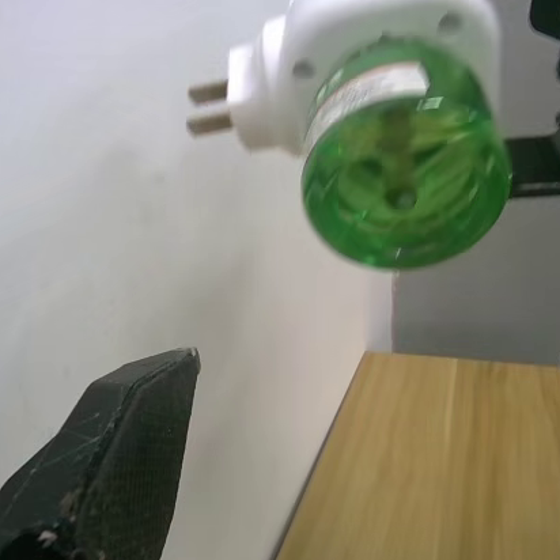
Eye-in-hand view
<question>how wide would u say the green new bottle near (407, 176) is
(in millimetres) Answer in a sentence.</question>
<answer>The width of the green new bottle near (407, 176) is 42 millimetres.</answer>
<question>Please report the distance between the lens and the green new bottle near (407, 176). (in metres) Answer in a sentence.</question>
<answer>The green new bottle near (407, 176) has a depth from the camera of 0.116 metres.</answer>
